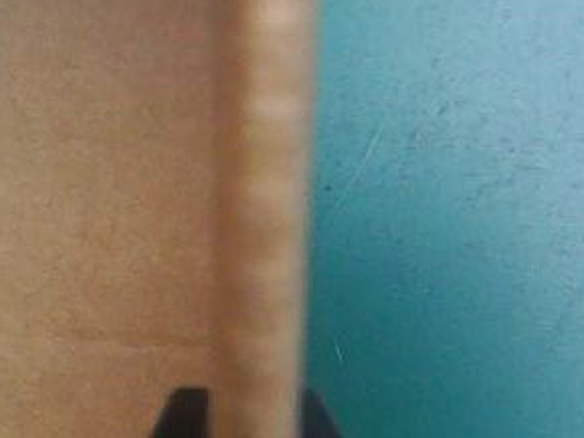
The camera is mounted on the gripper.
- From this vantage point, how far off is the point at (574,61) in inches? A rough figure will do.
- Approximately 13 inches
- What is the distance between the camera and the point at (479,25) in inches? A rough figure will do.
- Approximately 14 inches
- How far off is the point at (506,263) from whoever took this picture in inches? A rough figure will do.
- Approximately 13 inches
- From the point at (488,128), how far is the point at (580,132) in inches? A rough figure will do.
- Approximately 1 inch
